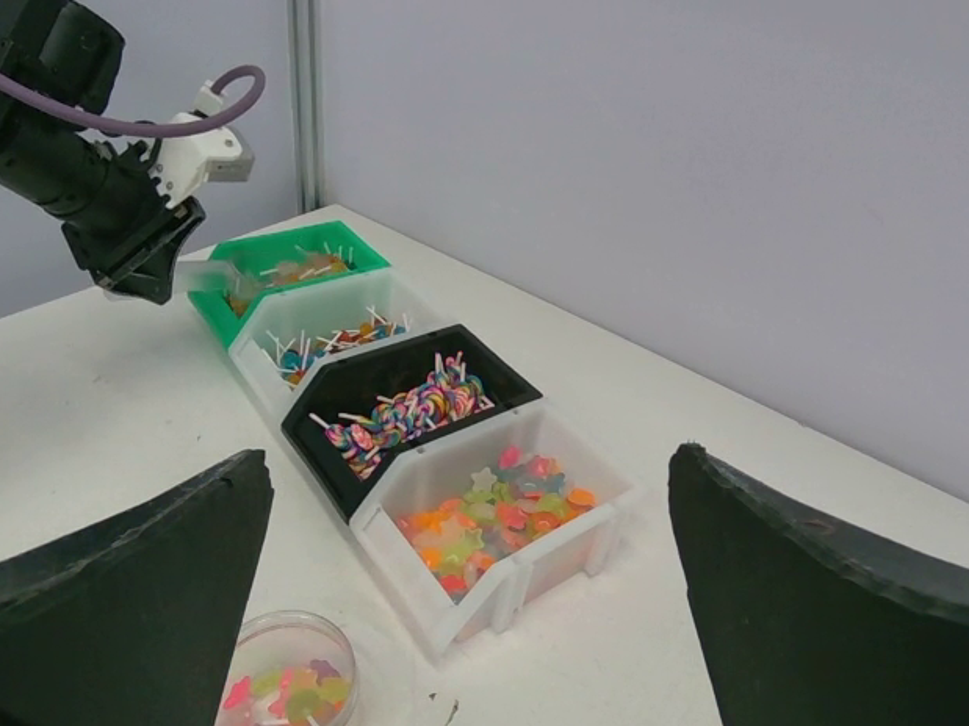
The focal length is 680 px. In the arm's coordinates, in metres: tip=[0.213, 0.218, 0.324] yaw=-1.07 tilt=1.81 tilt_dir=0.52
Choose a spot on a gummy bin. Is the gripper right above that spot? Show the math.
Gummy bin: at (429, 476)
Spot straight below the gripper: below the image
Offset right in the image ≈ -0.008 m
Offset up in the image ≈ 0.253 m
Image right, in the arm's axes = (cos(yaw), sin(yaw)) = (cos(-1.07), sin(-1.07)) = (0.480, -0.877)
Image up, in the arm's axes = (-sin(yaw), cos(yaw)) = (0.877, 0.480)
Move = offset right * image right + offset up * image up = -0.008 * (0.480, -0.877) + 0.253 * (0.877, 0.480) = (0.218, 0.128) m
Goal = tip + move = (0.213, 0.218) + (0.218, 0.128) = (0.431, 0.346) m
Length of the move = sqrt(0.218^2 + 0.128^2) = 0.253 m
Lined up (within 0.02 m)? 0.253 >= 0.02, so no
